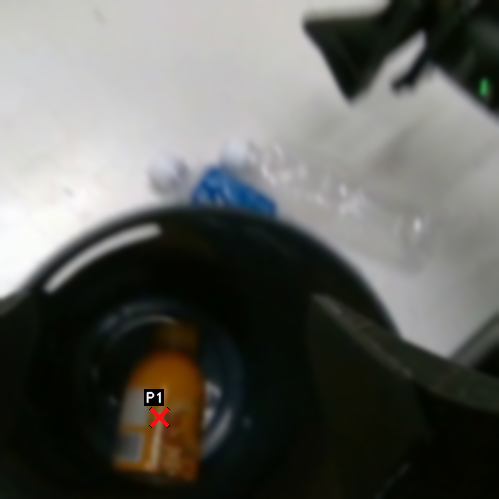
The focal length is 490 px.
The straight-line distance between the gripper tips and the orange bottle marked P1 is 21.0 centimeters.
